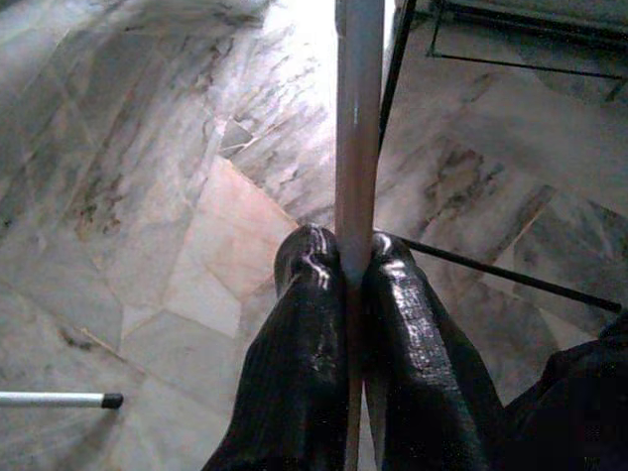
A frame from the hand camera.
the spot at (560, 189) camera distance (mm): 895
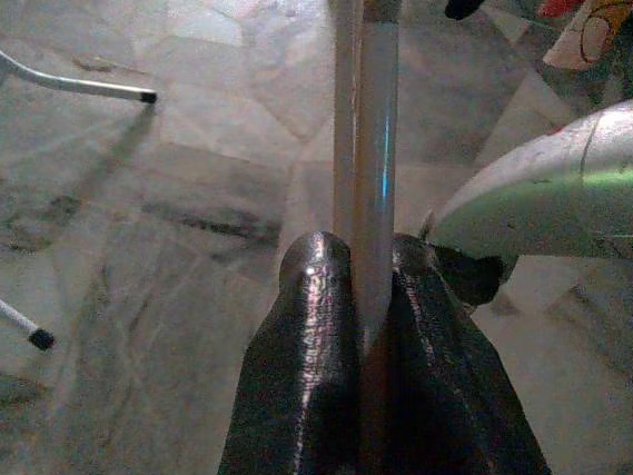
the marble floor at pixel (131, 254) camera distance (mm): 800
